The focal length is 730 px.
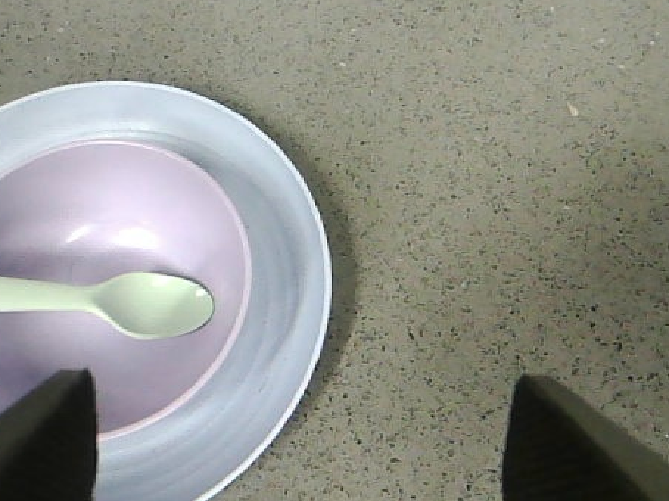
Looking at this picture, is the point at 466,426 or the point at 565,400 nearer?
the point at 565,400

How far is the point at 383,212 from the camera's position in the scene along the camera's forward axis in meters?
0.37

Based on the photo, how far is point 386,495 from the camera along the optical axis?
1.025 ft

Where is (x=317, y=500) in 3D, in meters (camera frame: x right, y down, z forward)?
(-0.007, 0.106, 0.312)

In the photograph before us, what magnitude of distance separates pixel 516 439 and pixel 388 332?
22.8 centimetres

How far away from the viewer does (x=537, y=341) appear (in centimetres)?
34.2

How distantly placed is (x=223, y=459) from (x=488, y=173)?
0.20 meters

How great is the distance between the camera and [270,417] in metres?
0.31

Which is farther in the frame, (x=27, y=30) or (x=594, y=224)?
(x=27, y=30)

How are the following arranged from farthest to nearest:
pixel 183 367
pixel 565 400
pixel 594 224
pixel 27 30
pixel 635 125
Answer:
pixel 27 30, pixel 635 125, pixel 594 224, pixel 183 367, pixel 565 400

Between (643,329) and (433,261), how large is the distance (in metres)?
0.10

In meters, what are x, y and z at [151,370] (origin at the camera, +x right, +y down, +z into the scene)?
(-0.082, 0.054, 0.327)

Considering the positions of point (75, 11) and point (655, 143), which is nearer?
point (655, 143)

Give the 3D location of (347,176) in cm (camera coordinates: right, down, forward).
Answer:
(0.7, -3.9, 38.4)

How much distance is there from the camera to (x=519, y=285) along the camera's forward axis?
355 millimetres

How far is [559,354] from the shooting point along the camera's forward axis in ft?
1.11

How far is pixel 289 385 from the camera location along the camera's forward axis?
0.32 meters

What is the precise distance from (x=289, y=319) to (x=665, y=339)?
0.17m

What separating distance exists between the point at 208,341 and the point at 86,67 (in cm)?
19.7

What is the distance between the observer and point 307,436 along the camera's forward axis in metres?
0.33

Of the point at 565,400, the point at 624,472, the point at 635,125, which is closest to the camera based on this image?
the point at 624,472

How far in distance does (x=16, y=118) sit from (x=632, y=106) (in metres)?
0.33

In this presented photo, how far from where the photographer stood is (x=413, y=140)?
392mm
